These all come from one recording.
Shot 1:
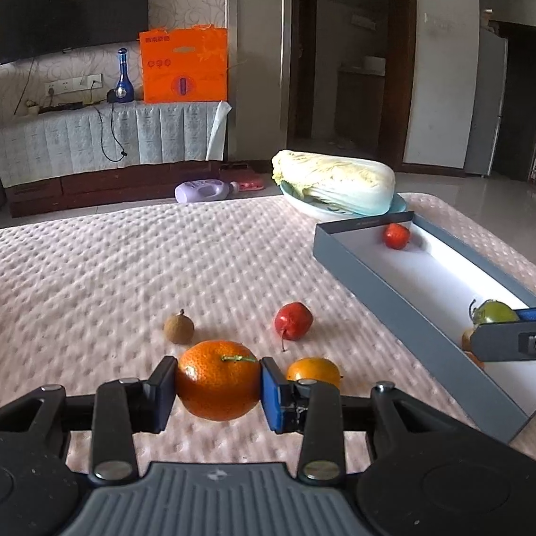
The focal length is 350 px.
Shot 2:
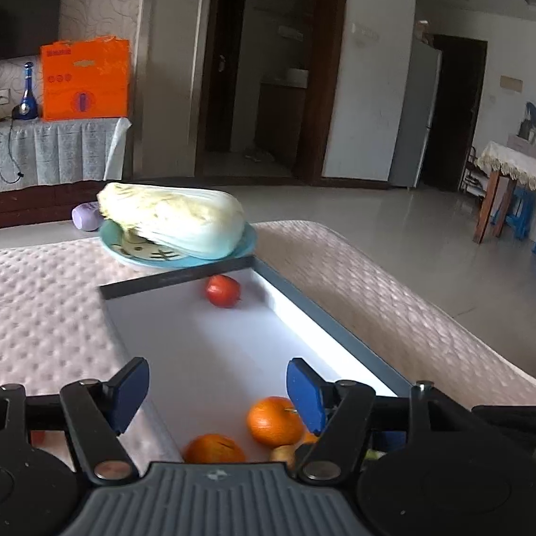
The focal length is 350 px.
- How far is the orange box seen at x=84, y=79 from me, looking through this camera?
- 51.9 in.
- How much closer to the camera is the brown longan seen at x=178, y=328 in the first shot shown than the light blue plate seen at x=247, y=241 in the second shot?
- 6.4 in.
